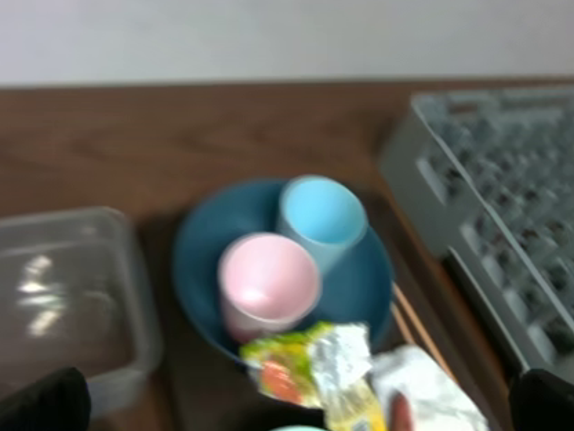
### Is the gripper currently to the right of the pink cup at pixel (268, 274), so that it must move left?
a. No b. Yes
b. Yes

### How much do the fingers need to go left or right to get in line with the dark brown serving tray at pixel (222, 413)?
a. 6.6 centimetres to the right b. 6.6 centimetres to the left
b. 6.6 centimetres to the left

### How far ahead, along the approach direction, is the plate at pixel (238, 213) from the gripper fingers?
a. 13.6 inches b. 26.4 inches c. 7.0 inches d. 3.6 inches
a. 13.6 inches

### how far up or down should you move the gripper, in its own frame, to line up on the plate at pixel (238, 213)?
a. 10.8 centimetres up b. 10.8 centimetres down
b. 10.8 centimetres down

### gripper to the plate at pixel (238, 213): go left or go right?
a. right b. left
b. left

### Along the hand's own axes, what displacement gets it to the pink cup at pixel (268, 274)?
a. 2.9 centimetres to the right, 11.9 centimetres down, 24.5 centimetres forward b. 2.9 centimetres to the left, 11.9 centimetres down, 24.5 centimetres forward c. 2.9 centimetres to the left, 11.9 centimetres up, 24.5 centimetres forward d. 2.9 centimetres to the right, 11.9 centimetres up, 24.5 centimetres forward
b. 2.9 centimetres to the left, 11.9 centimetres down, 24.5 centimetres forward

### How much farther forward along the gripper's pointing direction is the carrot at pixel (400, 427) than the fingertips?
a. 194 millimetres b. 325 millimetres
a. 194 millimetres

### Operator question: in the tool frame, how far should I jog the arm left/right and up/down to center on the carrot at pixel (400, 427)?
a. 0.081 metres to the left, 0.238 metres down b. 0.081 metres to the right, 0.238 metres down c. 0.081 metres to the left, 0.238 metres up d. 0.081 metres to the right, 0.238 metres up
b. 0.081 metres to the right, 0.238 metres down

